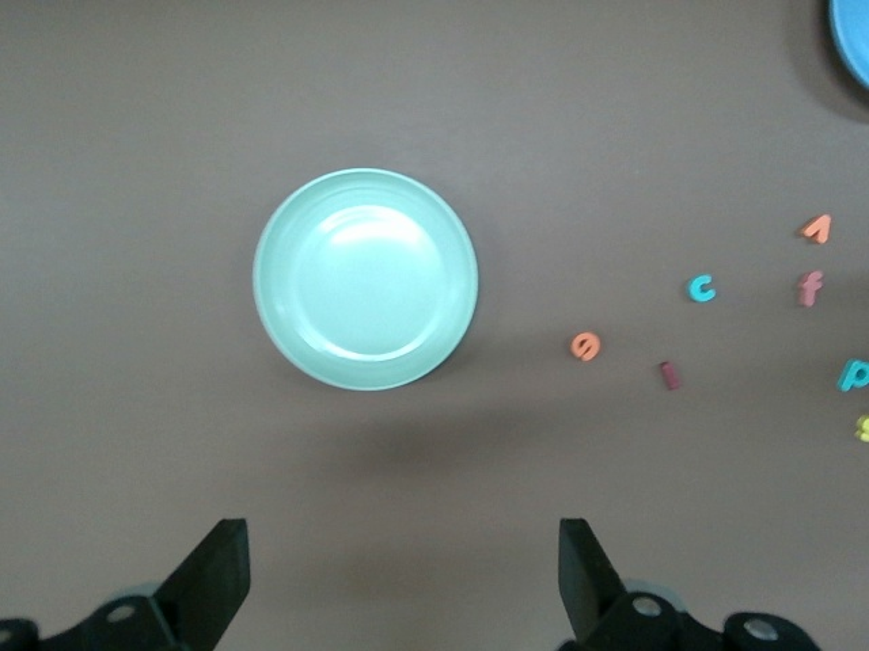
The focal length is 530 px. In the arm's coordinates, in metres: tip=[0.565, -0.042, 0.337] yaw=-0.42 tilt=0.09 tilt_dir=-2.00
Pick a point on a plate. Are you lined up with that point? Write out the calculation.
Plate: at (367, 261)
Where the gripper would land: (428, 334)
Gap right in the image ≈ -0.055 m
Gap up in the image ≈ 0.069 m
Image right, in the arm's axes = (cos(yaw), sin(yaw)) = (cos(-0.42), sin(-0.42)) = (0.913, -0.408)
Image up, in the arm's axes = (-sin(yaw), cos(yaw)) = (0.408, 0.913)
Move = gap right × image right + gap up × image up = -0.055 × (0.913, -0.408) + 0.069 × (0.408, 0.913) = (-0.022, 0.085) m
Target = tip + move = (0.565, -0.042) + (-0.022, 0.085) = (0.543, 0.043) m
Distance to move = √((-0.022)² + 0.085²) = 0.088 m
Lined up (within 0.02 m)? 0.088 ≥ 0.02, so no
